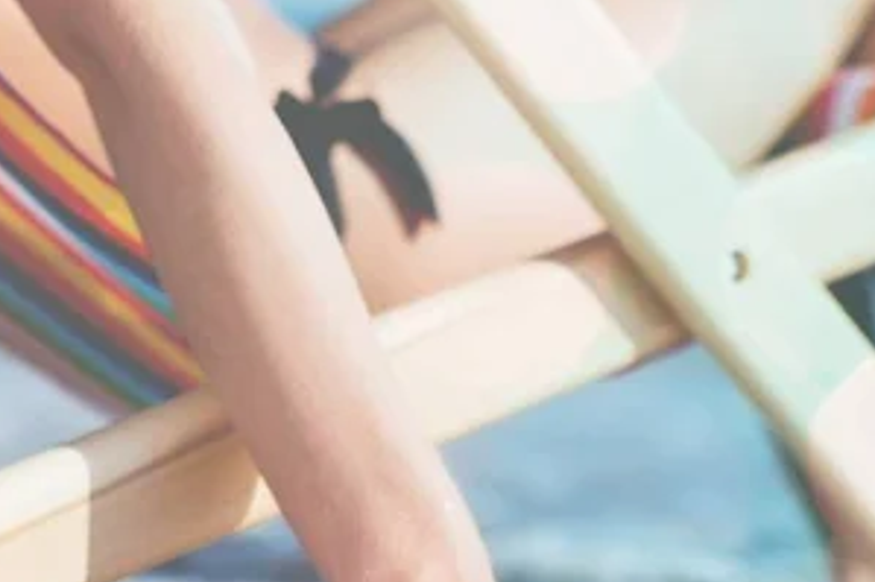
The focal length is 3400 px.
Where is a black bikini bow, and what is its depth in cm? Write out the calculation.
Pixel: (358, 135)
Opposite edges: (311, 68), (425, 220)
Span in pixels = sqrt((425 - 311)^2 + (220 - 68)^2) = 190 px
True span ≈ 9.5 cm
Distance = focal length * true span / span in pixels = 3400 * 9.5 / 190 = 170.0 cm
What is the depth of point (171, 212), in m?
1.479
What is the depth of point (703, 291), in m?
1.678
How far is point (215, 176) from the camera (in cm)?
146.5
